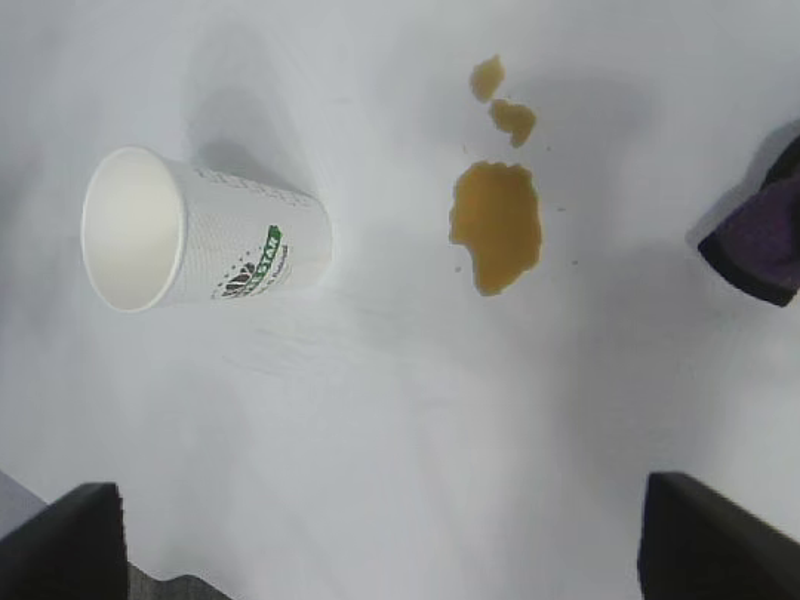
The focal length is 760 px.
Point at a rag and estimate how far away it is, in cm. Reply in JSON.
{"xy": [780, 230], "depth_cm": 25.9}
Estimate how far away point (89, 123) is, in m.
0.595
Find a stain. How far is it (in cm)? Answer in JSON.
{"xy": [495, 222], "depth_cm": 36.4}
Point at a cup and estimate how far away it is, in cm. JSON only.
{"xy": [202, 230], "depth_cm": 33.5}
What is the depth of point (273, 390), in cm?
46.2
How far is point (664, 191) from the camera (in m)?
0.313
